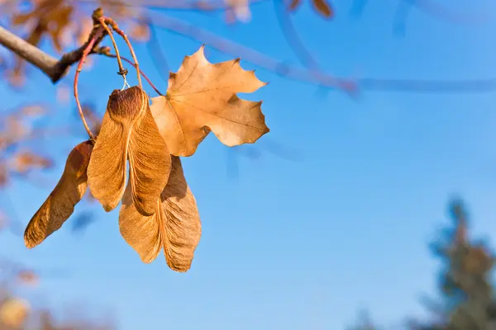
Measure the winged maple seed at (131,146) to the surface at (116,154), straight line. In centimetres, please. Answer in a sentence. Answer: My estimate is 0.5 cm.
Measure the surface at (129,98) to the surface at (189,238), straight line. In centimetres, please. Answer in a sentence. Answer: My estimate is 5.3 cm.
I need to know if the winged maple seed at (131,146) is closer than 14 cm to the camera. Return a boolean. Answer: false
